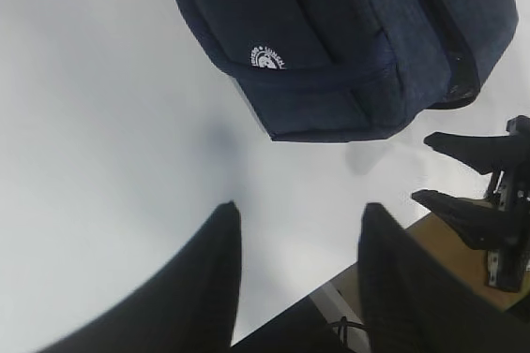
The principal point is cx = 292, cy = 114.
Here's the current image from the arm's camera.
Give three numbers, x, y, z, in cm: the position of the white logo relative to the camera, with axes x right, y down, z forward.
[-1.8, -3.7, 29.6]
